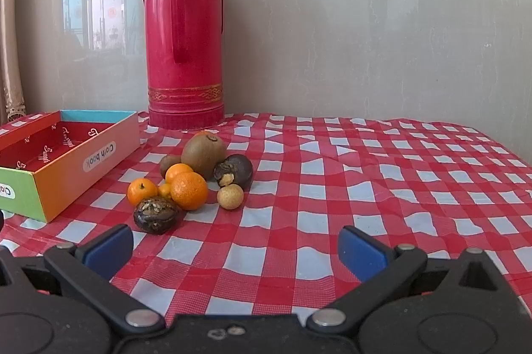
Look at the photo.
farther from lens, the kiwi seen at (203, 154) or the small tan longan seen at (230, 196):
the kiwi
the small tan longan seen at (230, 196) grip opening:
3 cm
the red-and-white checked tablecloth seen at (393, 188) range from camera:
34 cm
